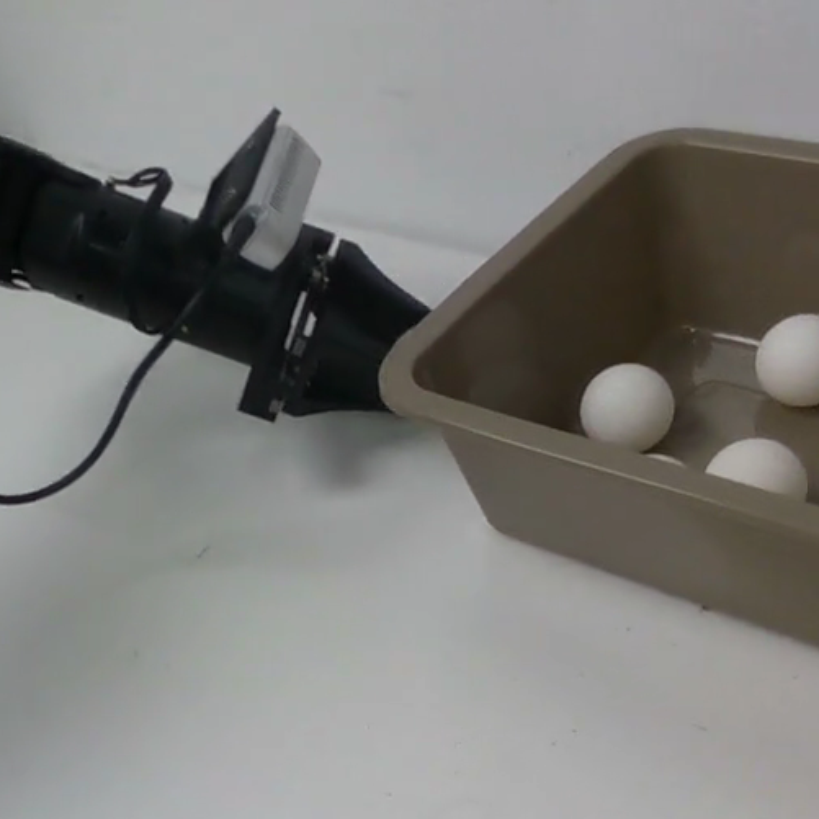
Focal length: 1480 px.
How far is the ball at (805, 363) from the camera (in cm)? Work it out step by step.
Real size ≈ 3.9 cm
Opposite edges: (805, 314), (805, 406)
Size in pixels = 406 - 314 = 92 px
Depth = focal length × real size / size in pixels = 1480 × 3.9 / 92 = 62.7 cm
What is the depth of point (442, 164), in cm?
80.8
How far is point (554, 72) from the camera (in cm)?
72.3
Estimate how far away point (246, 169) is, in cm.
65.5
